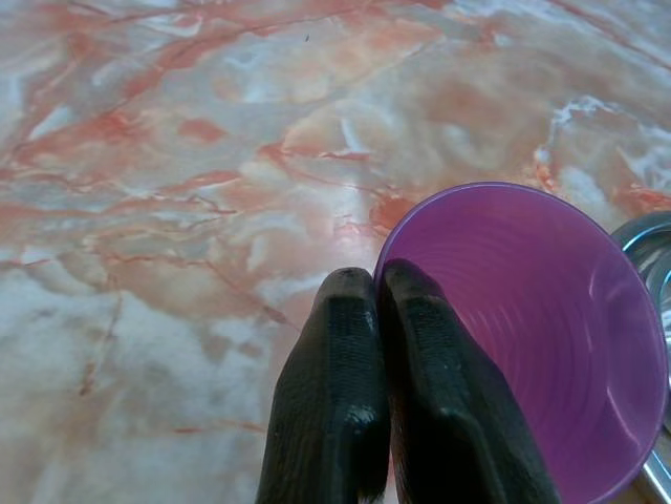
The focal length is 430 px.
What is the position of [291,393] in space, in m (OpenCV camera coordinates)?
(-0.007, 0.021, 0.061)

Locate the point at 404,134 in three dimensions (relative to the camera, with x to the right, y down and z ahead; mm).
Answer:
(42, -74, 281)

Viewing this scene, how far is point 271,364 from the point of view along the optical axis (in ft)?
0.597

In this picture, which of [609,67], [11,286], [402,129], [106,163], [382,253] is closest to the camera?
[382,253]

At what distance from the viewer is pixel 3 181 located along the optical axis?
215mm

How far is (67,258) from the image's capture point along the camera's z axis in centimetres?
19.6

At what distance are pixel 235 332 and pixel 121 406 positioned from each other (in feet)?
0.170

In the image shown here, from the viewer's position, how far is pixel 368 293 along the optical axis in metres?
0.079

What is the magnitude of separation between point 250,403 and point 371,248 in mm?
98

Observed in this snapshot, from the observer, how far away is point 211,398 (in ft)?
0.560

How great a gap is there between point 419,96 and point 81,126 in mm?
220

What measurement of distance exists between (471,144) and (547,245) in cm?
18.4

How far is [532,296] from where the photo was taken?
0.128 m

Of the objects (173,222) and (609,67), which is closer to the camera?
(173,222)

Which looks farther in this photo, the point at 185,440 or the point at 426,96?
the point at 426,96

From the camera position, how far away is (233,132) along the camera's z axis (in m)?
0.258

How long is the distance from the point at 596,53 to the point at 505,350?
1.260 feet

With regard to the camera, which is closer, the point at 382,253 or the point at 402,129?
the point at 382,253

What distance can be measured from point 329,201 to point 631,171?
0.223m

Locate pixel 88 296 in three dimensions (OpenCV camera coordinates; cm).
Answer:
(-11.1, 2.2, 18.7)

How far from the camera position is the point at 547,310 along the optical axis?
0.126 metres

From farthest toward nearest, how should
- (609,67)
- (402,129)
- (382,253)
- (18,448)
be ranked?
(609,67) → (402,129) → (18,448) → (382,253)

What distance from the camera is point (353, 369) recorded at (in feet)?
0.199
